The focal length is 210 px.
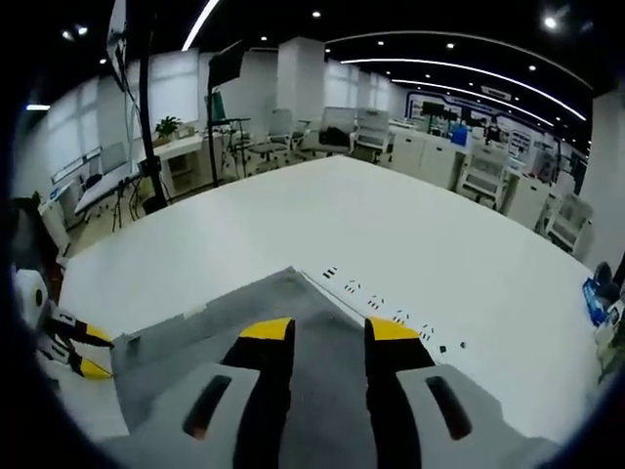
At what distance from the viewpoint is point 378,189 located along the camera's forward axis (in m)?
0.608

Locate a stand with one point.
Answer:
[145, 109]

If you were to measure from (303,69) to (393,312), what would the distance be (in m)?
4.442

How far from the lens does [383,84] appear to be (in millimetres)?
5458

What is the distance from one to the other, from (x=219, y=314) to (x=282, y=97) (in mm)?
4428

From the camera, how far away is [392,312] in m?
0.253

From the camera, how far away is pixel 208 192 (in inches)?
22.14

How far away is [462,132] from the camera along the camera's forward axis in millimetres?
2163

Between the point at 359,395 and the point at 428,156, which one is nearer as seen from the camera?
the point at 359,395

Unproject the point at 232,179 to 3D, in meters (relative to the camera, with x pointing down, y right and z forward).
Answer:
(-0.682, -1.242, 2.621)

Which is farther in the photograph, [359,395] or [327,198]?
[327,198]

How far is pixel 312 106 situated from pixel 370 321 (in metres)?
4.509

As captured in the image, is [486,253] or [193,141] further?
[193,141]

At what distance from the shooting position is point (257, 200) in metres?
0.515

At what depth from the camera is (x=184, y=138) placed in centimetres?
208.1

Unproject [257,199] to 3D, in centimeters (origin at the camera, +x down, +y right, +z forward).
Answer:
(-7.6, -17.2, 52.3)

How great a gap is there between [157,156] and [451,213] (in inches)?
39.54

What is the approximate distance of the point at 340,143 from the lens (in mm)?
2243

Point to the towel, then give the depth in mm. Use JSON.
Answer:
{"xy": [195, 337], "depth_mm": 200}
